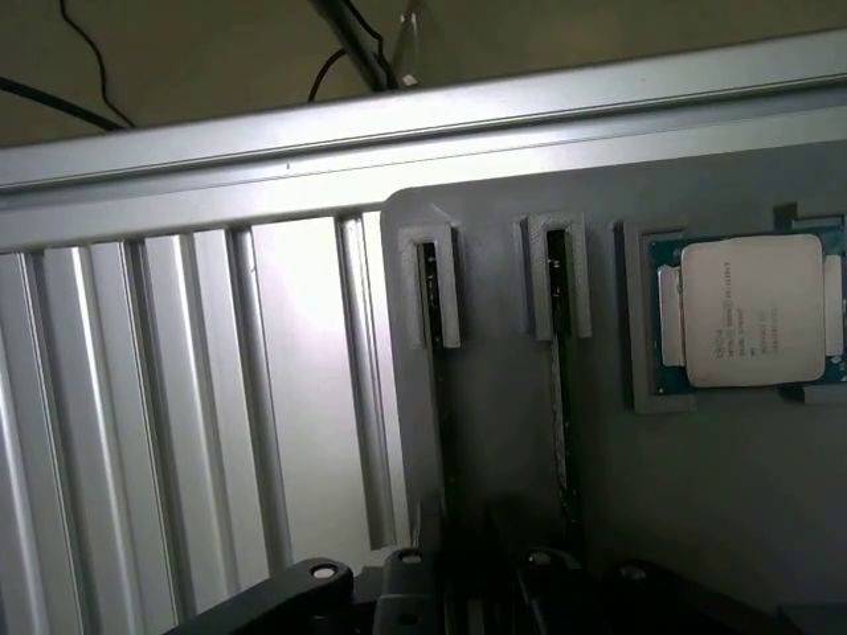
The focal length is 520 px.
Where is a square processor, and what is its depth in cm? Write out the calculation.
Position in the image: (755, 307)
Endpoints: (750, 237), (756, 385)
Apparent span = √((756 − 750)² + (385 − 237)²) = 148 px
Physical span ≈ 4.2 cm
Distance = focal length × physical span ÷ apparent span = 520 × 4.2 ÷ 148 = 14.8 cm
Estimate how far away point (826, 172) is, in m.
0.152
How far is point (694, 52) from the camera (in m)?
0.161
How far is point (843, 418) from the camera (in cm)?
15.7
